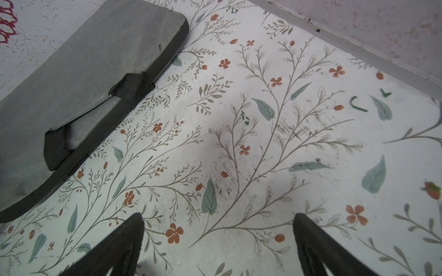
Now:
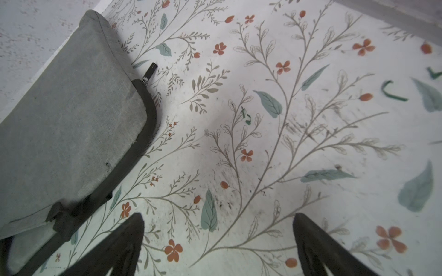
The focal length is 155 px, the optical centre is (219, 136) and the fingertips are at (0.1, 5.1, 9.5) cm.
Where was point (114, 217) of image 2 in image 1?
[117, 205]
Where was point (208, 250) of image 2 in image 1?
[207, 231]
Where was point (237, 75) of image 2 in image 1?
[238, 85]
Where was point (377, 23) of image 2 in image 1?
[347, 55]
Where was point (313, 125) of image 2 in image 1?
[299, 127]
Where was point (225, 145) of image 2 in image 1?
[226, 142]
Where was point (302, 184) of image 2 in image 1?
[289, 173]
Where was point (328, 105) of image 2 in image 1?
[311, 112]
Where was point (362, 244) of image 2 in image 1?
[335, 220]
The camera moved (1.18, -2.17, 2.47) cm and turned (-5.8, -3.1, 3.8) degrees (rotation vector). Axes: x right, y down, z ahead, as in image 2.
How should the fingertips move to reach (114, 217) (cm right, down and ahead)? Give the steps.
Match in image 1: (117, 205)
Lens distortion: small
With the camera's turn undone = (117, 205) rotated by (5.8, 3.1, -3.8) degrees = (136, 191)
Parallax in y = 191 - 217 = -26 px
Pixels from centre = 191 - 136 = 55 px
Depth = (focal length * move down - pixels from centre * move ahead) / parallax = (155 * (-2.17) - 55 * 2.47) / (-26) = (-336.35 - 135.85) / (-26) = -472.2 / (-26) = 18.2 cm
Right of the camera ≈ -12.3 cm
Down from the camera ≈ 9.0 cm
Offset = (right, down, depth) - fingertips = (-12.3, 9.0, 18.2) - (0.1, 5.1, 9.5) = (-12.4, 3.9, 8.7) cm
Between the fingers? no
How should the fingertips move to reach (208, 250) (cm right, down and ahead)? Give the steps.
Match in image 1: (207, 231)
Lens distortion: small
With the camera's turn undone = (207, 231) rotated by (5.8, 3.1, -3.8) degrees = (221, 211)
Parallax in y = 211 - 250 = -39 px
Pixels from centre = 211 - 136 = 75 px
Depth = (focal length * move down - pixels from centre * move ahead) / parallax = (155 * (-2.17) - 75 * 2.47) / (-39) = (-336.35 - 185.25) / (-39) = -521.6 / (-39) = 13.4 cm
Right of the camera ≈ -0.9 cm
Down from the camera ≈ 9.3 cm
Offset = (right, down, depth) - fingertips = (-0.9, 9.3, 13.4) - (0.1, 5.1, 9.5) = (-1.0, 4.2, 3.9) cm
Between the fingers? no
